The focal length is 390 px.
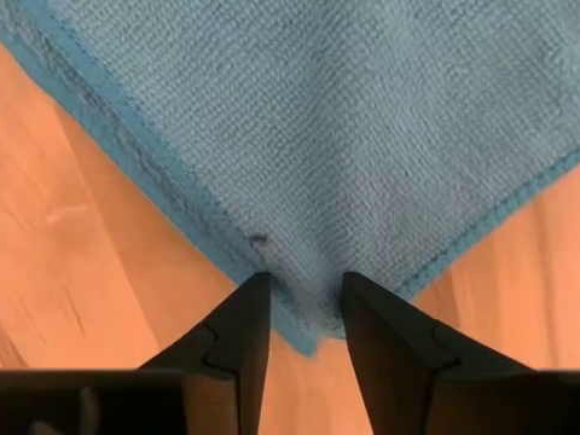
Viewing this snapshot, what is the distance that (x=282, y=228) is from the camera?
112mm

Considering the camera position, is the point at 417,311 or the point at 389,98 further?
the point at 389,98

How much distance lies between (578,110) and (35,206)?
0.493 feet

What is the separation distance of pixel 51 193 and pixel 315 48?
84 millimetres

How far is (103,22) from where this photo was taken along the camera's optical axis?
0.322 feet

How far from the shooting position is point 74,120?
10.5cm

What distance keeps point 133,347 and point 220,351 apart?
7.6cm

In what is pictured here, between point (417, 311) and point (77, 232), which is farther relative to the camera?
point (77, 232)

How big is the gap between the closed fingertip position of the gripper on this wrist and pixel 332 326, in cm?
2.0

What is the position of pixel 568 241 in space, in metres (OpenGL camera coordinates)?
(0.081, -0.007, -0.116)

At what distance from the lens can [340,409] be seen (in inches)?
5.19

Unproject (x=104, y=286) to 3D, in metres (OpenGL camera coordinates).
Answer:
(-0.057, -0.021, -0.118)

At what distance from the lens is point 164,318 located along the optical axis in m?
0.12

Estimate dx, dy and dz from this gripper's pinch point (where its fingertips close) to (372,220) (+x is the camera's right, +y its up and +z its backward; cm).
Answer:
(1.6, 1.8, -0.1)

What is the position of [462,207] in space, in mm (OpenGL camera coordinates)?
(48, 3, -111)

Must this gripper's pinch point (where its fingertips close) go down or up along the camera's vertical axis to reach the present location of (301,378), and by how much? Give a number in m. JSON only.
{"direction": "down", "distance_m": 0.034}

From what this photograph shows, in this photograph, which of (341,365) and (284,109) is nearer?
(284,109)

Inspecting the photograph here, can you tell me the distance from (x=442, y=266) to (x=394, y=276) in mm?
14

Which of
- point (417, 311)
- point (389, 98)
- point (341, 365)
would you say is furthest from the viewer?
point (341, 365)

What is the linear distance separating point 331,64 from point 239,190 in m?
0.04

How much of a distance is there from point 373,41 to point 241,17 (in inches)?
1.33

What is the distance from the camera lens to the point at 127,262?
11.6 cm

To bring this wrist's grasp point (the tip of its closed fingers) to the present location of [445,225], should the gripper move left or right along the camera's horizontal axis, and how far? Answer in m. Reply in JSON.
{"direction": "right", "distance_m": 0.037}

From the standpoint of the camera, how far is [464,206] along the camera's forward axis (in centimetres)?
11.0

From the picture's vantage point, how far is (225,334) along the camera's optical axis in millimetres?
69

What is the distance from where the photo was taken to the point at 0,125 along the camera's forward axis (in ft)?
0.34

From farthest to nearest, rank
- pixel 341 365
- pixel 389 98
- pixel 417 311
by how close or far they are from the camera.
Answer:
pixel 341 365
pixel 389 98
pixel 417 311
